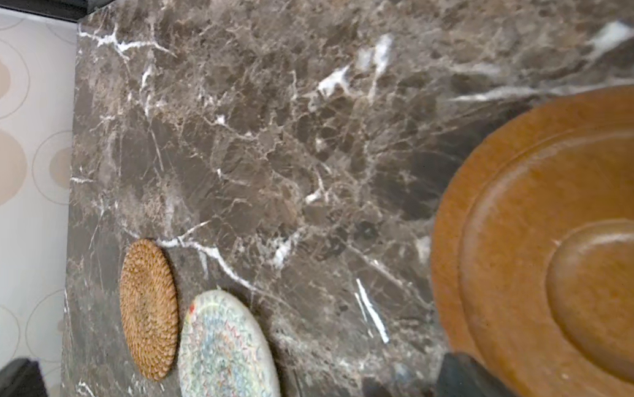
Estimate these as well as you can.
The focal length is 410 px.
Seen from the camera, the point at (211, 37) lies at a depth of 27 centimetres.
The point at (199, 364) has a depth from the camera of 28 centimetres.
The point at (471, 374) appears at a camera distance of 9 centimetres.
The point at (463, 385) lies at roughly 10 centimetres from the camera.
